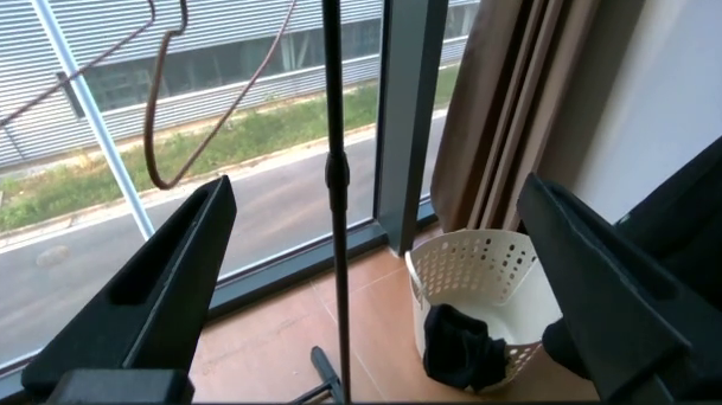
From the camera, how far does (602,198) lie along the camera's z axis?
130.9cm

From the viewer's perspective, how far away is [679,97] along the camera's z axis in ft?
3.41

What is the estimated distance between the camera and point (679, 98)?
3.410ft

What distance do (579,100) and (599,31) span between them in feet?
0.69

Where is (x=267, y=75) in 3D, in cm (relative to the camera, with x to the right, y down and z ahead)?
(-28.9, -39.1, 117.6)

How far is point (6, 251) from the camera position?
1006 millimetres

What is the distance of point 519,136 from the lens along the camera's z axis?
1257mm

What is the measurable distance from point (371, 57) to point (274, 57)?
335 millimetres

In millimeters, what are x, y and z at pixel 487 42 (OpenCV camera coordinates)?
(363, -463, 1119)

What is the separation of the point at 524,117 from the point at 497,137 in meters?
0.10

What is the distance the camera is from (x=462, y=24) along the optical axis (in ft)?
4.40

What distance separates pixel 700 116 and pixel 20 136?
170.4cm

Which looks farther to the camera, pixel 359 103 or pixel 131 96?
pixel 359 103

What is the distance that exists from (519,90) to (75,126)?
123.3 centimetres

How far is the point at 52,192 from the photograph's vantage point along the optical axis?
100.5 centimetres

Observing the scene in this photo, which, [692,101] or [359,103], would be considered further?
[359,103]

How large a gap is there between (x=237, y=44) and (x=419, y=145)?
626mm

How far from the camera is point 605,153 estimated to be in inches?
49.29

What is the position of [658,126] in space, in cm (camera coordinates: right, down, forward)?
(83.3, -21.5, 109.7)

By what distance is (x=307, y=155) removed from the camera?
1.43 m
